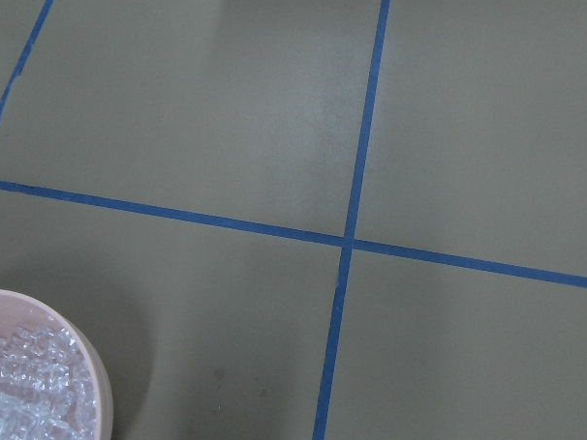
The camera's distance to pixel (269,52) is greater than its distance to pixel (434,379) by 4.3 in.
The camera's distance to pixel (546,98) is greater than its distance to pixel (257,320) by 2.7 in.
The distance of pixel (434,379) from pixel (269,52) is about 15.1 in.
From the look of it, pixel (181,150) is 18.7 in from the camera.
Taking depth into account, pixel (221,194) and pixel (502,119) are 12.1 in apart.
The Euclidean distance from pixel (546,98) to pixel (181,150) measures 15.7 in.
